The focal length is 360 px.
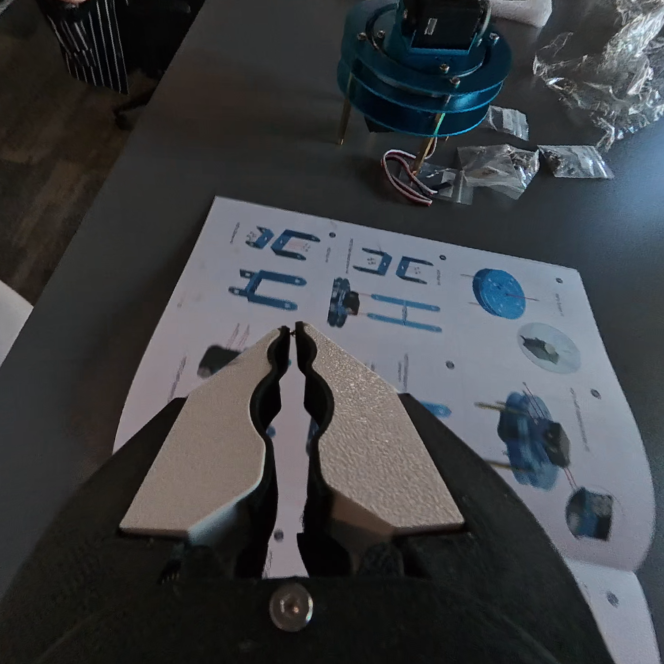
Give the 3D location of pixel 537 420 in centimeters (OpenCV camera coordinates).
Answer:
(11.5, 5.2, 21.4)

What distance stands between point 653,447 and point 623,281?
0.427 feet

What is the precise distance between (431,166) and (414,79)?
9.2 cm

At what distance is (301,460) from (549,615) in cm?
14.3

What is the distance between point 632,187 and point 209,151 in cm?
37.6

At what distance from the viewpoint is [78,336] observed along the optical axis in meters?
0.20

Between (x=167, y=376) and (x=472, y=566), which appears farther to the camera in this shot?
(x=167, y=376)

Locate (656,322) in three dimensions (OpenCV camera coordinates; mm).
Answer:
(233, -5, 290)

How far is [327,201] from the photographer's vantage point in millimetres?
293

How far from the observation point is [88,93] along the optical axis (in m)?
2.04

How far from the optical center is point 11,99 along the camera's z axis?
191.3 cm

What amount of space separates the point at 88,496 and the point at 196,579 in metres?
0.03

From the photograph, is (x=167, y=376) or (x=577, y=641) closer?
(x=577, y=641)

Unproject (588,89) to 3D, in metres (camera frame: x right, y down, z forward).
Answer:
(0.259, -0.247, 0.422)

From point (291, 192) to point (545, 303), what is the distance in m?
0.21

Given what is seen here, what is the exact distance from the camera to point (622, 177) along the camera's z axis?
1.204ft

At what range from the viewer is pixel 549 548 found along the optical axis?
6.3cm

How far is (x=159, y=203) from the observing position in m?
0.26

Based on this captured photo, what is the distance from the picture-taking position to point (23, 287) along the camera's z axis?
1.41 meters

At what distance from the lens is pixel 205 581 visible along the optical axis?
48mm
